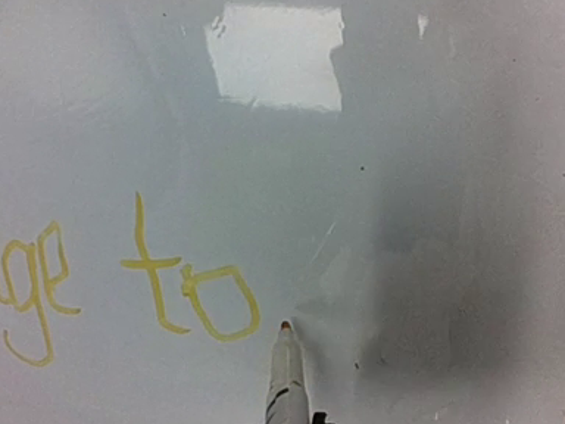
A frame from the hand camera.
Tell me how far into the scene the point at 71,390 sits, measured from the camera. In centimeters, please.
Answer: 19.8
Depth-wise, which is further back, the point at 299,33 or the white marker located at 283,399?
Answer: point at 299,33
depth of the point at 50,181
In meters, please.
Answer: 0.164
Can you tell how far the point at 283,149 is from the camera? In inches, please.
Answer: 5.8
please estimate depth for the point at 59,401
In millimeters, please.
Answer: 202
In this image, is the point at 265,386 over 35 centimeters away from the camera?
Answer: Nope.
